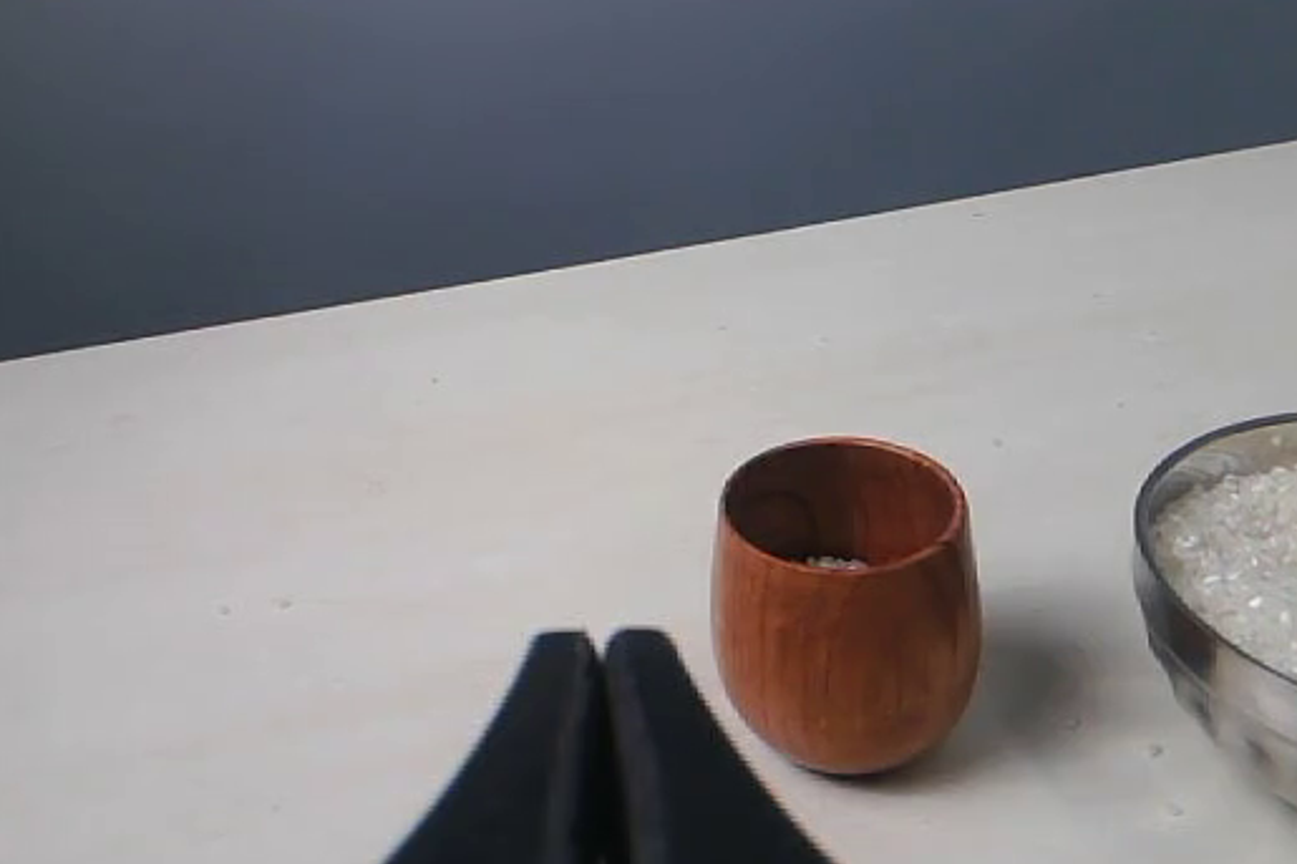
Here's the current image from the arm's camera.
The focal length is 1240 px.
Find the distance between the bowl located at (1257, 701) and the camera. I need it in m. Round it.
0.29

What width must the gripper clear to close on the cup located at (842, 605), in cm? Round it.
7

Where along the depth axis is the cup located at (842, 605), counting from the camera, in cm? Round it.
32

